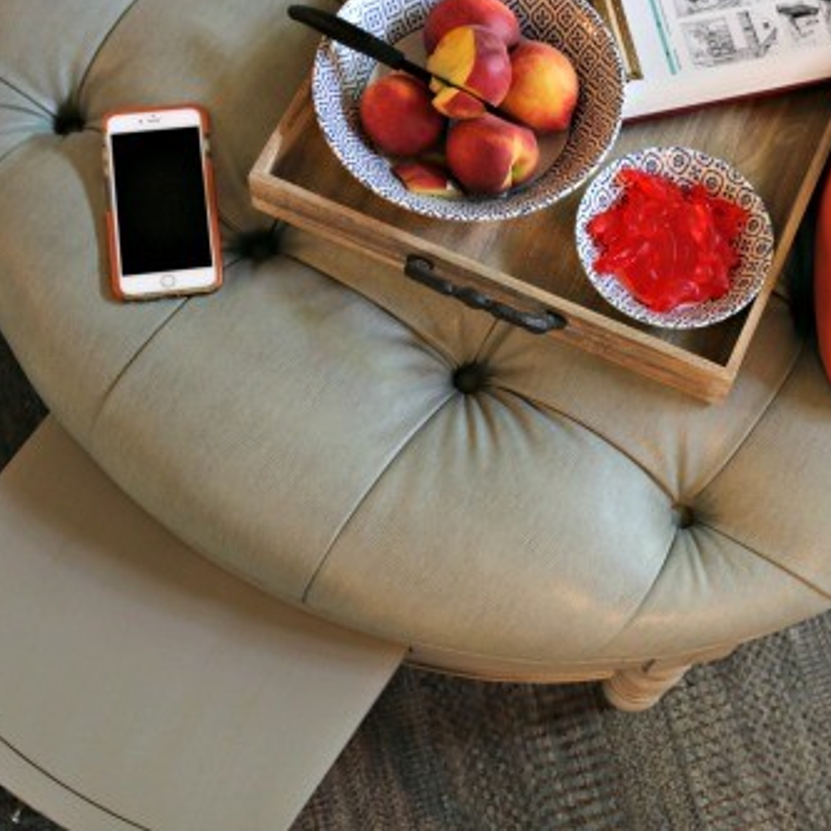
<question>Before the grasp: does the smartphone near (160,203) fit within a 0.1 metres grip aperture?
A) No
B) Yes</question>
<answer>B</answer>
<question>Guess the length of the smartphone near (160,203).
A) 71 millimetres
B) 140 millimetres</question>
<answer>B</answer>
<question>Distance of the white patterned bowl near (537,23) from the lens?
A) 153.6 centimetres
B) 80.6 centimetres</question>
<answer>A</answer>
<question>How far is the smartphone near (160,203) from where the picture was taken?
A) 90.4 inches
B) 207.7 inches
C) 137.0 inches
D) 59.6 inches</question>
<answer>D</answer>
